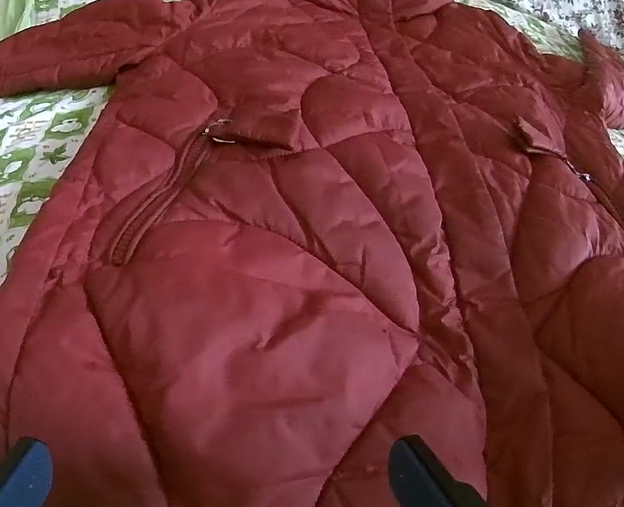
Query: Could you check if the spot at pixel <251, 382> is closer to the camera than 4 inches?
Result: no
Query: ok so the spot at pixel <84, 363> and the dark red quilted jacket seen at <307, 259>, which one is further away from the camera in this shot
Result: the dark red quilted jacket seen at <307, 259>
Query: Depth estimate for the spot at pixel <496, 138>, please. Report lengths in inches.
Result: 12.1 inches
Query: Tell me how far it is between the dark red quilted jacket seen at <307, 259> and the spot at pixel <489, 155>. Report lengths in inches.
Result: 7.4 inches
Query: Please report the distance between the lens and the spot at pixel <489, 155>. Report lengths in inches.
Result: 11.5 inches
